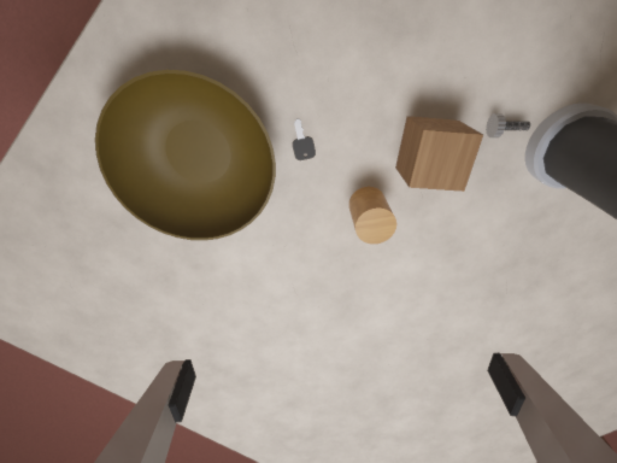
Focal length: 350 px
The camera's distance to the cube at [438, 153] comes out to 327 mm.
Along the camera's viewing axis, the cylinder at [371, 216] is 361 mm out.
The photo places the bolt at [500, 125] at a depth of 349 mm.
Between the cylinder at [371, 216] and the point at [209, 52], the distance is 225 mm.
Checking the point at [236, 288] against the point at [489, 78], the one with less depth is the point at [489, 78].
